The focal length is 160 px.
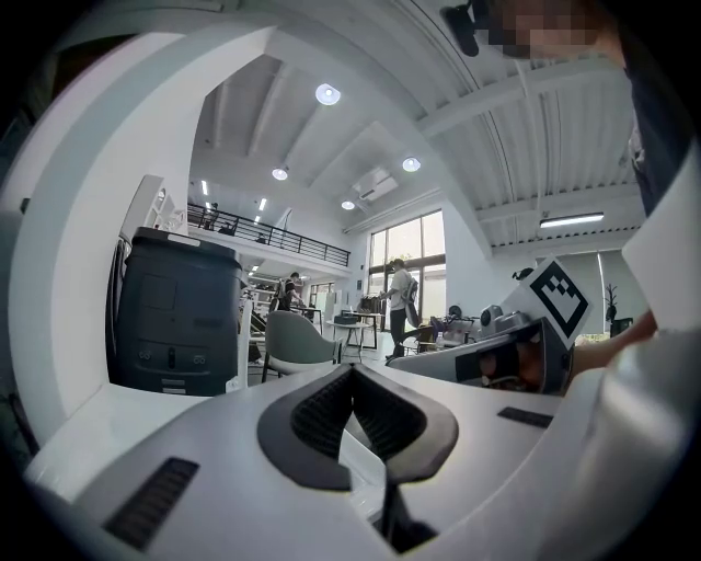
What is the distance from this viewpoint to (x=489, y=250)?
121.81 inches

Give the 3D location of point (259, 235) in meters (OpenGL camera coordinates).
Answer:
(-3.076, 1.619, -5.197)

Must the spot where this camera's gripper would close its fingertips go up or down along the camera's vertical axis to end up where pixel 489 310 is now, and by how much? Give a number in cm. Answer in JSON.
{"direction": "up", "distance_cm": 2.3}

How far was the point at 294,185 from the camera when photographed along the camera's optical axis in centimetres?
547.3

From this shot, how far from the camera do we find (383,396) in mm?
74

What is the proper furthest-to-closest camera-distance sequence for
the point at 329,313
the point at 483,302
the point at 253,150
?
the point at 329,313, the point at 253,150, the point at 483,302

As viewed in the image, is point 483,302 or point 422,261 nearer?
point 483,302

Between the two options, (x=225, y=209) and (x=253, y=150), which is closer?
(x=253, y=150)

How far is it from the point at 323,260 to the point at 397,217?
10.742 ft

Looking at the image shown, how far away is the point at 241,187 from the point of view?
4.561 meters

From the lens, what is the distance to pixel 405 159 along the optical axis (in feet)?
12.457

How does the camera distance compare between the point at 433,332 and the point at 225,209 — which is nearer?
the point at 433,332

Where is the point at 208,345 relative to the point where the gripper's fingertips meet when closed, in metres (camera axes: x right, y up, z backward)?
(-0.575, -0.206, -0.421)

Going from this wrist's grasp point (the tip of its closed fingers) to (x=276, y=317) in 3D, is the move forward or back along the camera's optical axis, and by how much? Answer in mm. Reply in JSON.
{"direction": "forward", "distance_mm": 671}

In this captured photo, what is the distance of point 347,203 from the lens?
5738 millimetres

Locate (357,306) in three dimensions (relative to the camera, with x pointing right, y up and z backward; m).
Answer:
(0.358, -0.963, -6.498)

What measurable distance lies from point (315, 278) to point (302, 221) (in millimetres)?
2695

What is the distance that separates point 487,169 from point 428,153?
0.937m

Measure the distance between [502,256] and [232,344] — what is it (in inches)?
194.44

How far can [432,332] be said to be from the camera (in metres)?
2.088

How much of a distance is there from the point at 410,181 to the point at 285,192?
435.9 centimetres

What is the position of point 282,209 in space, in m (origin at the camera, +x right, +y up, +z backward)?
(-2.548, 2.773, -5.824)

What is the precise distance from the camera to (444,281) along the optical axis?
4.434 meters

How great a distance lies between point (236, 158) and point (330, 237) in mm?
4557

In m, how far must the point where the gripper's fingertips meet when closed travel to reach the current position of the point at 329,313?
7.082

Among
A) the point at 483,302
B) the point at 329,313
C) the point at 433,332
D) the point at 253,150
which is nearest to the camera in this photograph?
the point at 433,332

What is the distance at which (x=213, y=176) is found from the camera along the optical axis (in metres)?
3.884
